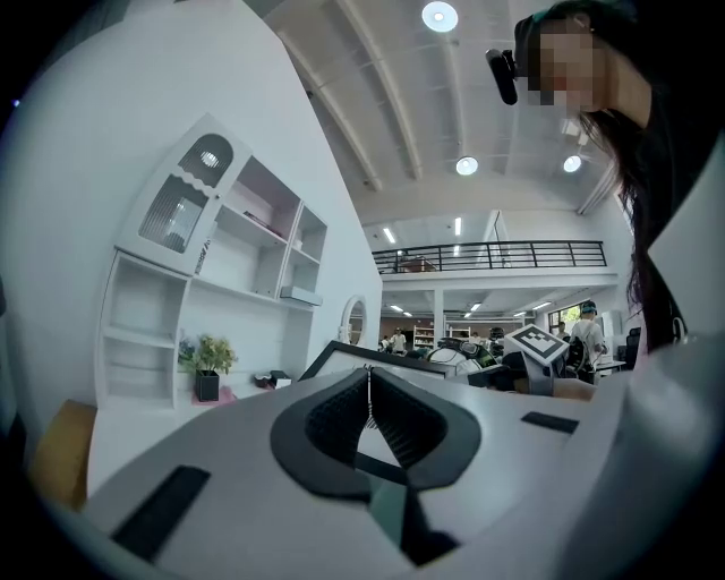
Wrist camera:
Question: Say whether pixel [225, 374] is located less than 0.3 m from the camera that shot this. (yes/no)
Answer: no

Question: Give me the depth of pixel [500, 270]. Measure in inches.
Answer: 140.3 in

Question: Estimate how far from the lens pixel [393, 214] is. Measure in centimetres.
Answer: 513.9 cm

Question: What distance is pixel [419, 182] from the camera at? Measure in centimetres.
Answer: 496.0 cm

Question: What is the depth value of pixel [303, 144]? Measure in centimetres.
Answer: 126.4 cm

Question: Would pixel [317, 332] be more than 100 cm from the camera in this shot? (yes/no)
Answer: yes

